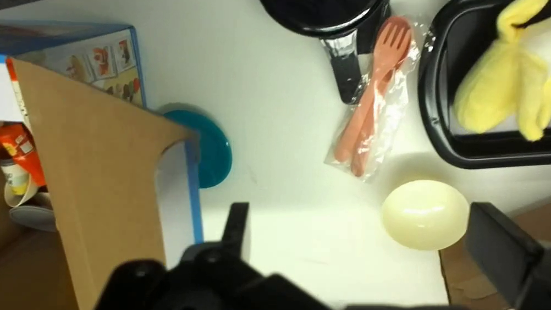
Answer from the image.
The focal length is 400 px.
The distance between the lens and the surface at (253, 43) is 401 millimetres.
In this image, the depth of the surface at (328, 208) is roughly 461 millimetres.
The surface at (12, 128) appears at a camera distance of 464 millimetres.
In the real scene, the surface at (12, 128) and the surface at (467, 62) are separated by 484 millimetres, point to point.
The surface at (481, 255) sits 147 millimetres from the camera.
Of the surface at (478, 292) and the surface at (265, 184), the one sitting further away is the surface at (265, 184).
The actual distance between the surface at (481, 255) and the surface at (478, 292) is close to 241 millimetres.
From the lens, the surface at (467, 62) is about 358 millimetres away.
